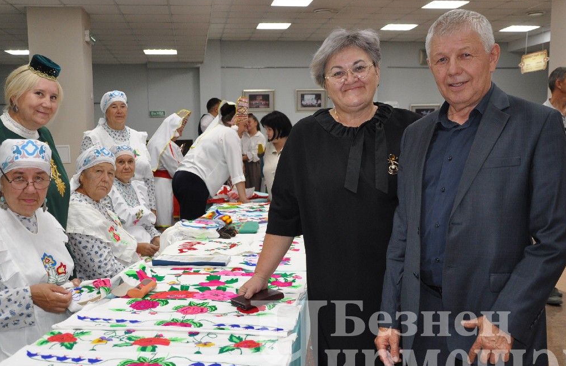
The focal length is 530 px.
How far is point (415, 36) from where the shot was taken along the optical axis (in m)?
12.0

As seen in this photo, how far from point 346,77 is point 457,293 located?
74cm

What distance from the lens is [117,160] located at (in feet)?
11.6

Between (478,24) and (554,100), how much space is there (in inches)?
143

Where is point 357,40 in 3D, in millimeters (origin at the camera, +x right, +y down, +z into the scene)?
(238, -456, 1702)

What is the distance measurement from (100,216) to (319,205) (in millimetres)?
1422

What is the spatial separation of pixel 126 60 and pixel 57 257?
36.4ft

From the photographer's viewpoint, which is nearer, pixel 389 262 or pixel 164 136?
pixel 389 262

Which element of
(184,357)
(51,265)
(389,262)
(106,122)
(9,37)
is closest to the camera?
(184,357)

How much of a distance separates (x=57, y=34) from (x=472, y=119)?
23.0 feet

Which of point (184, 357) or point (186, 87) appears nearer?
point (184, 357)

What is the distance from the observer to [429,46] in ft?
4.89

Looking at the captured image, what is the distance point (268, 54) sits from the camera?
12507mm

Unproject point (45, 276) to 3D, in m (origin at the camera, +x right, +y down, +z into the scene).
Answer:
(-0.89, 0.35, 1.92)

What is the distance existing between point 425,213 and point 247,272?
2.77 feet

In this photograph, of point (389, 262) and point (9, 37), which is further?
point (9, 37)

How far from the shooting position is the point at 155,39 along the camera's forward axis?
385 inches

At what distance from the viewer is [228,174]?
473 cm

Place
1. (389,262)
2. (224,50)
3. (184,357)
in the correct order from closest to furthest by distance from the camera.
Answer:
1. (184,357)
2. (389,262)
3. (224,50)

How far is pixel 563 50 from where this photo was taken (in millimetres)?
7441

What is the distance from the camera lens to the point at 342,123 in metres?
1.75

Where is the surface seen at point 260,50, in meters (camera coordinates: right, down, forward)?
(-0.53, -3.13, 12.48)

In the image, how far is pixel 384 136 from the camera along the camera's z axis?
1.69 meters
